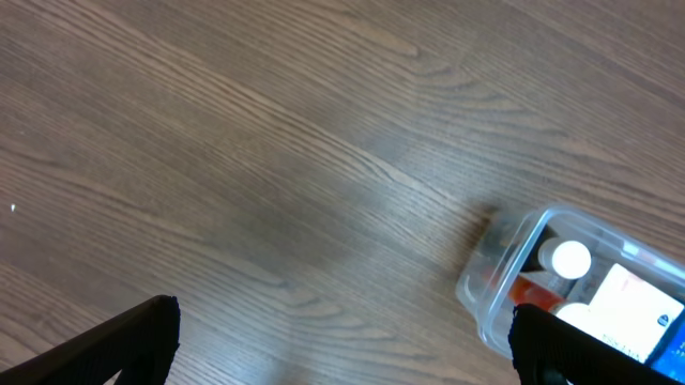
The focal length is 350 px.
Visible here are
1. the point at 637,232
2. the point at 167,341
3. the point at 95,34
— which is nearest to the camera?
the point at 167,341

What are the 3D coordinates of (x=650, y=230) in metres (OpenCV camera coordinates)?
(0.339, 0.041, 0.381)

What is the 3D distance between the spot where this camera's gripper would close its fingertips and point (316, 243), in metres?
0.28

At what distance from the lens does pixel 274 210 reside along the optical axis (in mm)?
367

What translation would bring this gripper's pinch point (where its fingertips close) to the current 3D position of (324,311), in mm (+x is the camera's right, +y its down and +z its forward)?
(-20, 93, 277)

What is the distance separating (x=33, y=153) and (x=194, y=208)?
17.5 centimetres

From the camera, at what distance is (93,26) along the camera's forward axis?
356mm

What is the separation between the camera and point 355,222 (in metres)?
0.37

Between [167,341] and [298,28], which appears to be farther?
[298,28]

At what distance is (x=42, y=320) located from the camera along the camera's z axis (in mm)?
364

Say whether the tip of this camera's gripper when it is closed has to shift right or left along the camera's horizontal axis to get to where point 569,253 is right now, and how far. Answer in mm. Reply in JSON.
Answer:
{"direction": "right", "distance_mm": 170}

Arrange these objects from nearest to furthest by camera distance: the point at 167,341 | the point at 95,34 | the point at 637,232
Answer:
the point at 167,341, the point at 95,34, the point at 637,232

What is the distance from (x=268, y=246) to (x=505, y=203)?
0.26 metres

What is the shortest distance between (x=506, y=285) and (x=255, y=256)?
242mm

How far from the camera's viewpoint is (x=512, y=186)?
37.4 centimetres

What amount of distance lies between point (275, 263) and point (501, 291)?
21.9 cm

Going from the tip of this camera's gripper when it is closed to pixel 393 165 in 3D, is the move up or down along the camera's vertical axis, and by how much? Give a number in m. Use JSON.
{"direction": "up", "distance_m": 0.064}

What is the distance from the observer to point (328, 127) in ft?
1.20

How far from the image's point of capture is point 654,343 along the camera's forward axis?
31.9 centimetres

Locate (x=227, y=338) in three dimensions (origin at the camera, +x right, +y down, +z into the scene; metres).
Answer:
(-0.125, 0.155, 0.370)

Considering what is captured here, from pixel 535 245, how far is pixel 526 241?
1.3 centimetres

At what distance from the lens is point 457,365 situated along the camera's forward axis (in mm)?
378

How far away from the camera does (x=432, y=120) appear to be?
1.212 ft

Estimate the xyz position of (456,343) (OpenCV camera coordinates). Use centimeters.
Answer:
(12.3, 16.4, 37.8)

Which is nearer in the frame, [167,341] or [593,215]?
[167,341]

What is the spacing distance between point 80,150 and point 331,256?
284 mm
